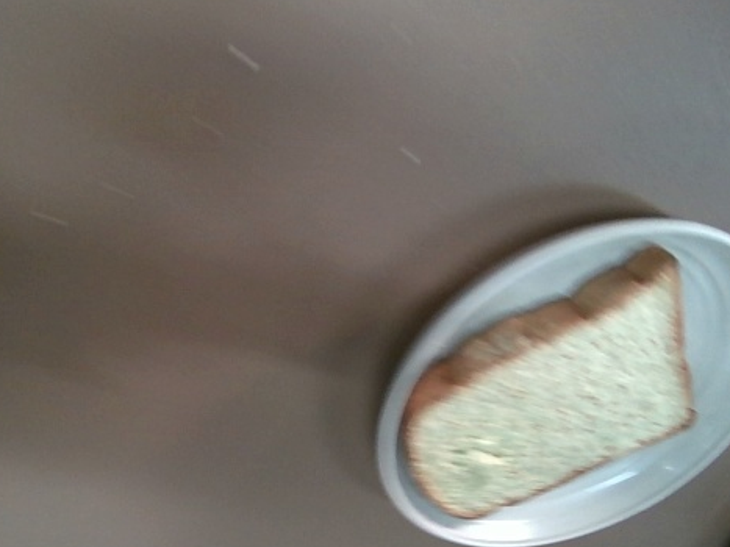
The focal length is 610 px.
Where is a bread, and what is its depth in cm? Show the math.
Position in the image: (576, 383)
Edge pixels: (409, 466), (682, 330)
Apparent size = √((682 − 409)² + (466 − 330)²) = 305 px
Physical size ≈ 14.8 cm
Depth = focal length × physical size / apparent size = 610 × 14.8 / 305 = 29.6 cm
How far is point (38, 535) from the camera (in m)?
0.318
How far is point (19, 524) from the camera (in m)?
0.311
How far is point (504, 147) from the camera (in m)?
0.240
